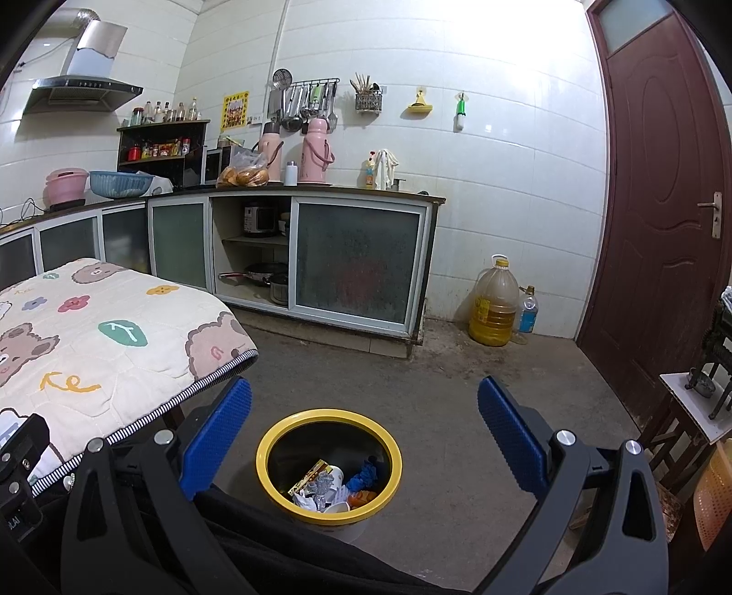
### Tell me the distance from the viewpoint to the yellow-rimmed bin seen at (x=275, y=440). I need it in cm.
48.1 centimeters.

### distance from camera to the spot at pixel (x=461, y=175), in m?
1.473 meters.

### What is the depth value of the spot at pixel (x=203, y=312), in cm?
40.3 centimeters.

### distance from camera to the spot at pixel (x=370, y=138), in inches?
59.9 inches.

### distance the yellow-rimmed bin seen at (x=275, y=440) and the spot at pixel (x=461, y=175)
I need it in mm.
1589 millimeters.

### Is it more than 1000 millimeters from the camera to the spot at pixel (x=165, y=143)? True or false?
True.

